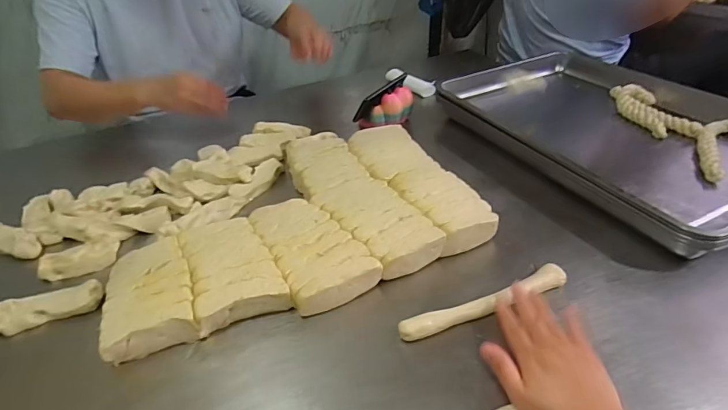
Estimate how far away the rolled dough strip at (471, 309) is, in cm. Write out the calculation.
Edges: (399, 336), (565, 271)
Actual span ≈ 20.8 cm
Span in pixels = √((565 - 399)² + (336 - 271)²) = 178 px
Focal length ≈ 420 px
Depth = focal length × actual span / span in pixels = 420 × 20.8 / 178 = 49.1 cm
